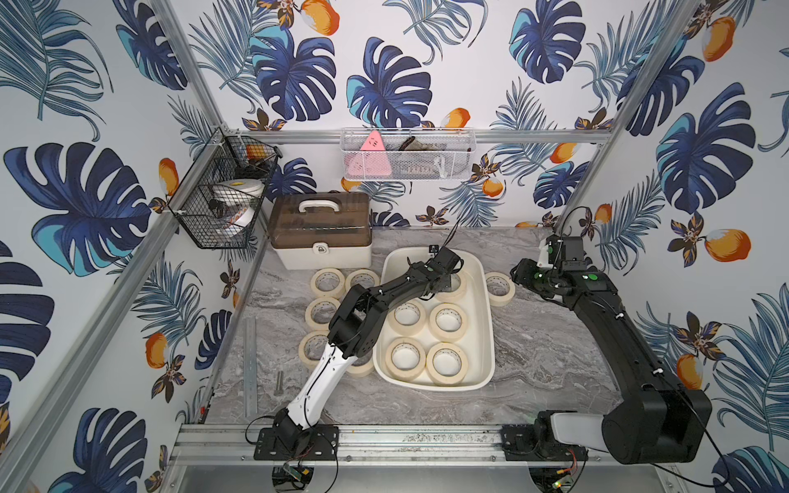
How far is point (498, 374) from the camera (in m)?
0.88
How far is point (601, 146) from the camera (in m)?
0.97
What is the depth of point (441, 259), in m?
0.83
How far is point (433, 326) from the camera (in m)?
0.93
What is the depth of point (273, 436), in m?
0.77
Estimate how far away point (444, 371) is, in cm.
87.1
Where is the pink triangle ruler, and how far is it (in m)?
(371, 160), 0.885 m
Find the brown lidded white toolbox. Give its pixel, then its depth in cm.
(312, 231), 98.4 cm
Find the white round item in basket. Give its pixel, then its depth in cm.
(236, 191), 80.6 cm
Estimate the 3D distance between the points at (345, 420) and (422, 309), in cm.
37.9
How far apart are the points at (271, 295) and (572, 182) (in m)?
1.12
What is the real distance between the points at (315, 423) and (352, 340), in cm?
23.1
